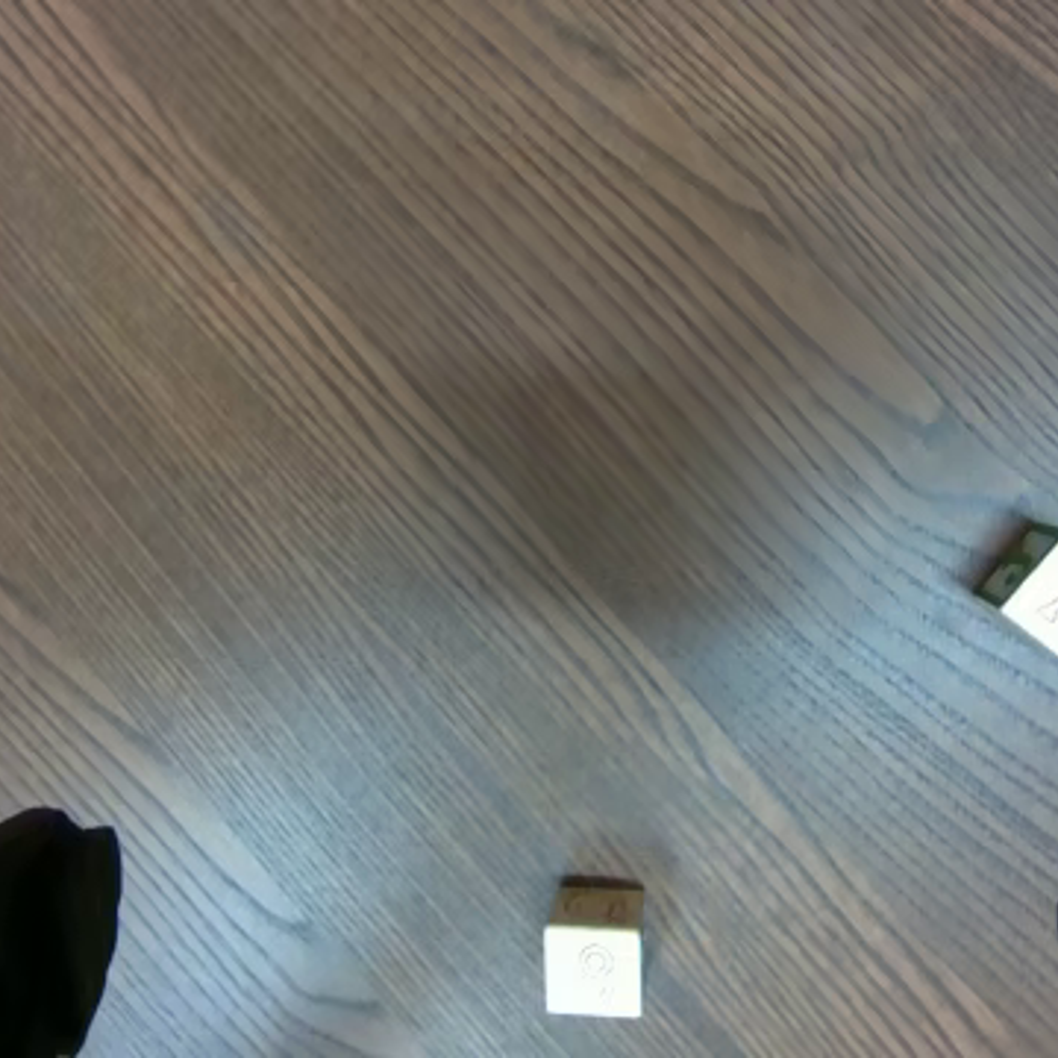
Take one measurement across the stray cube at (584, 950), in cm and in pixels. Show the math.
Physical size ~ 3.0 cm
Endpoints: (544, 949), (638, 952)
Size in the image = sqrt((638 - 544)**2 + (952 - 949)**2) = 94 px
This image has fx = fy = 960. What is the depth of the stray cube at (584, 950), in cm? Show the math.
Distance from the camera = focal length * physical size / size in the image = 960 * 3.0 / 94 = 30.6 cm
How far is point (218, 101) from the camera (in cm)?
32.4
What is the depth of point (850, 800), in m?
0.313
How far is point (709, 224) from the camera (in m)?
0.303
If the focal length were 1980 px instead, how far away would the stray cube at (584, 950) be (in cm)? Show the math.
Distance from the camera = focal length * physical size / size in the image = 1980 * 3.0 / 94 = 63.2 cm
